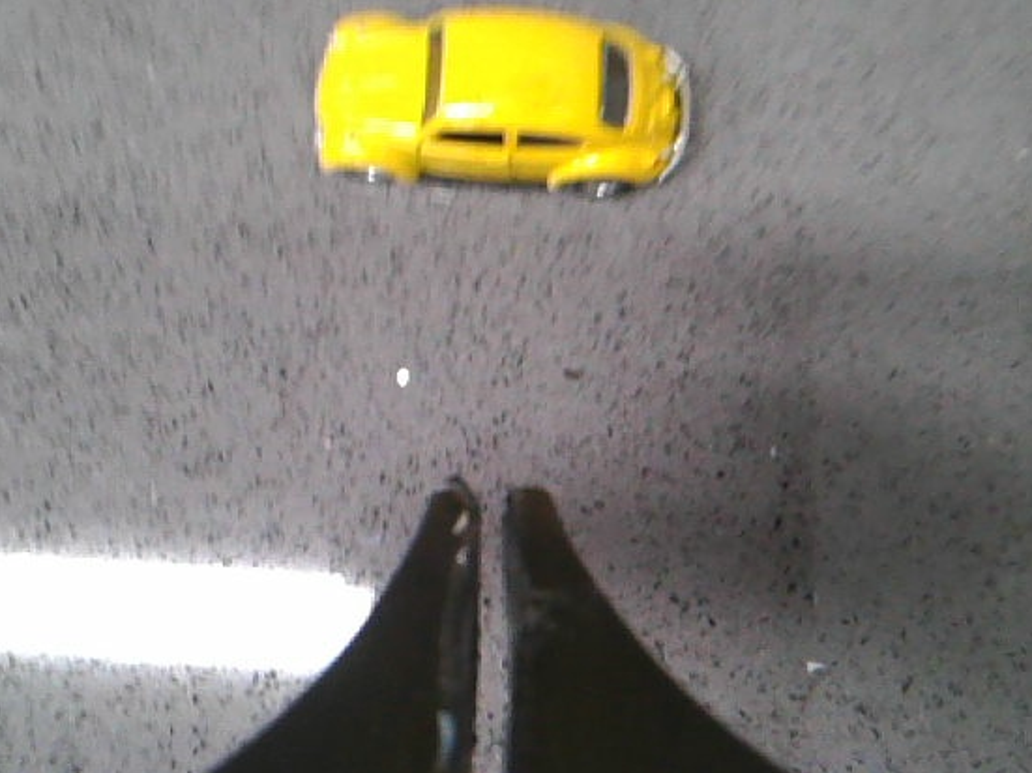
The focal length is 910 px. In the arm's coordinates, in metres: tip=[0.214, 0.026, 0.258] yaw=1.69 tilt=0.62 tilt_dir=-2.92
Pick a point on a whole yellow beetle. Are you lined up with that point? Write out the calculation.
Whole yellow beetle: pixel (499, 103)
Spot straight below the gripper: (522, 552)
Error right in the picture ≈ 0.000 m
Error up in the picture ≈ 0.116 m
Picture right, in the arm's axes = (cos(yaw), sin(yaw)) = (cos(1.69), sin(1.69)) = (-0.119, 0.993)
Picture up, in the arm's axes = (-sin(yaw), cos(yaw)) = (-0.993, -0.119)
Move = error right × picture right + error up × picture up = 0.000 × (-0.119, 0.993) + 0.116 × (-0.993, -0.119) = (-0.115, -0.014) m
Target = tip + move = (0.214, 0.026) + (-0.115, -0.014) = (0.099, 0.012) m
Length of the move = √((-0.115)² + (-0.014)²) = 0.116 m
Lined up (within 0.02 m)? 0.116 ≥ 0.02, so no
